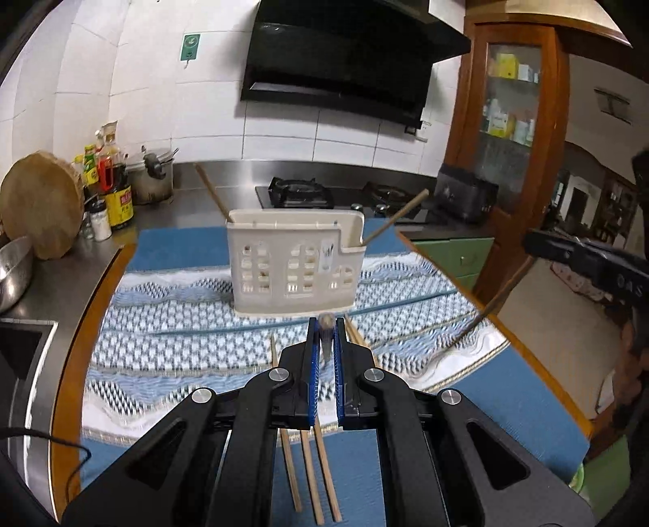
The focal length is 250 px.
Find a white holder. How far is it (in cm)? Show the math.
Position in the image: (294, 266)
Opposite edges: (229, 261), (362, 261)
Span in pixels = 362 − 229 = 133 px
Actual span ≈ 18.7 cm
Distance from the camera = focal length × actual span / span in pixels = 250 × 18.7 / 133 = 35.2 cm
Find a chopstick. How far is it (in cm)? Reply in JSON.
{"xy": [325, 322], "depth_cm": 11.7}
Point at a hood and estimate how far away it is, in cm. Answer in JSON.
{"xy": [345, 57], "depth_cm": 80.6}
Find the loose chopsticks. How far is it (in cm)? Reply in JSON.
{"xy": [312, 474], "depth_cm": 17.8}
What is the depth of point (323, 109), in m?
0.993
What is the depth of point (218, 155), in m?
0.941
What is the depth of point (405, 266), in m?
0.543
